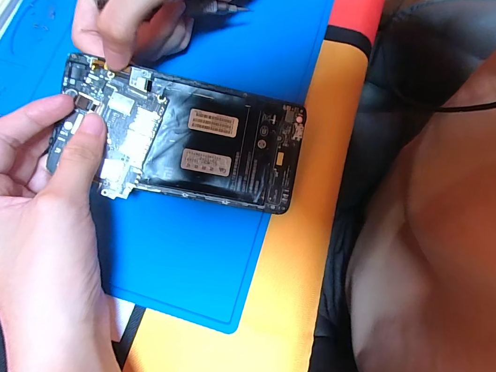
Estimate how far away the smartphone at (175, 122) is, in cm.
18.7
